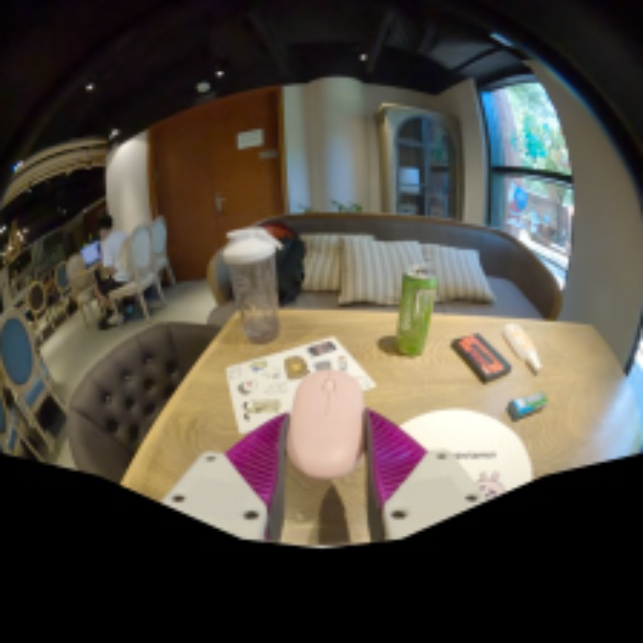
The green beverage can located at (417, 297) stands 0.148 meters high.
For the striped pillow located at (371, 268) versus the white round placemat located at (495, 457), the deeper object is the striped pillow.
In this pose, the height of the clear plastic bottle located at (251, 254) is 0.211 meters.
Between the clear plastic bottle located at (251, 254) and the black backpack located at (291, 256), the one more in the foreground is the clear plastic bottle.
